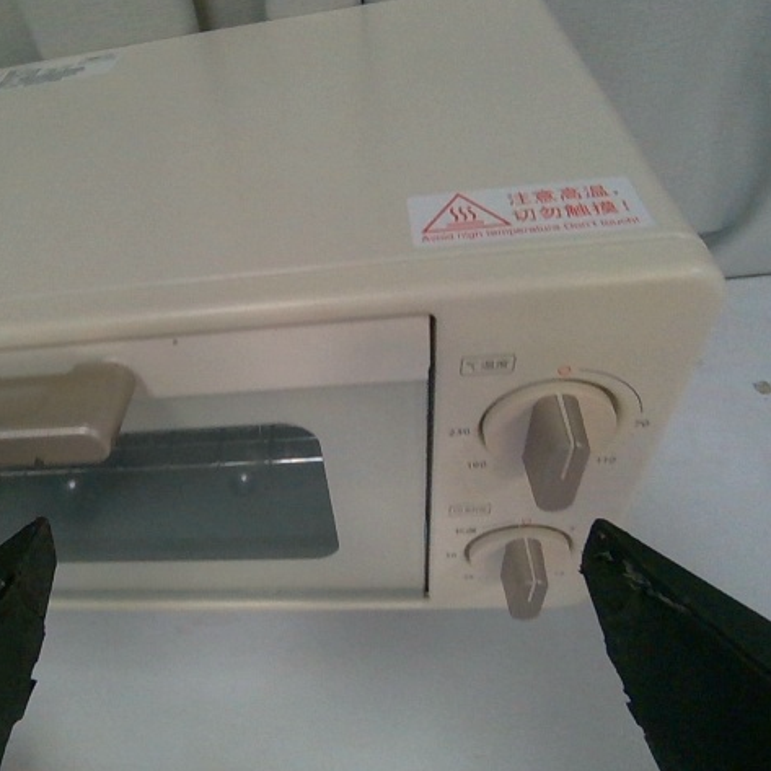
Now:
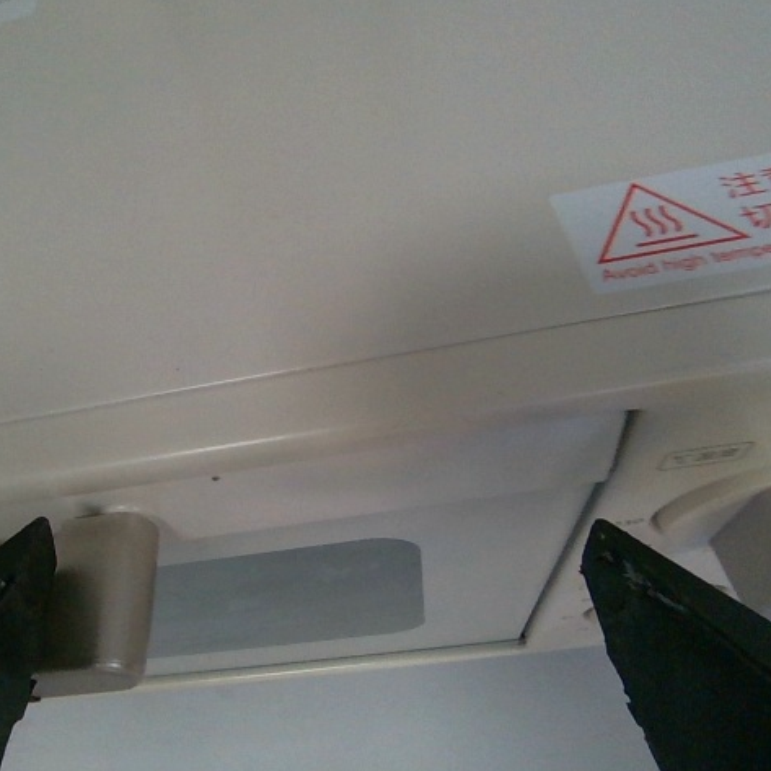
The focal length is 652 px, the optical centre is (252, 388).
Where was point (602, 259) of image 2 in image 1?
[424, 231]
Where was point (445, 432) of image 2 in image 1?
[313, 317]
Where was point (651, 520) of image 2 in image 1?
[477, 432]
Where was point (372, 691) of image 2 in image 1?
[306, 641]
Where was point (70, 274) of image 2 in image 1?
[106, 222]
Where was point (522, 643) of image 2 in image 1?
[426, 595]
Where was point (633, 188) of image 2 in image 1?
[457, 196]
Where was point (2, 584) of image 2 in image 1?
on the gripper
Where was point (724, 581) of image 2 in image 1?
[547, 506]
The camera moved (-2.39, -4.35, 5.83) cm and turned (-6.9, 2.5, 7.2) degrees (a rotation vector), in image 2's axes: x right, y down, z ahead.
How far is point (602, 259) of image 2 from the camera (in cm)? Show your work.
Match in image 1: (424, 231)
Lens distortion: small
With the camera's turn undone = (424, 231) rotated by (6.9, -2.5, -7.2) degrees = (373, 128)
Parallax in x = 373 - 602 = -229 px
Pixels from centre = 373 - 252 = 121 px
Depth = (focal length · move right - pixels from centre · move ahead) / parallax = (652 · (-2.39) - 121 · 5.83) / (-229) = (-1558.28 - 705.43) / (-229) = -2263.71 / (-229) = 9.9 cm
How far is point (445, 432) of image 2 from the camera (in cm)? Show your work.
Match in image 1: (313, 317)
Lens distortion: small
With the camera's turn undone = (313, 317) rotated by (6.9, -2.5, -7.2) degrees = (271, 231)
Parallax in y = 231 - 432 = -201 px
Pixels from centre = 231 - 388 = -157 px
Depth = (focal length · move down - pixels from centre · move ahead) / parallax = (652 · (-4.35) - (-157) · 5.83) / (-201) = (-2836.2 - (-915.31)) / (-201) = -1920.89 / (-201) = 9.6 cm
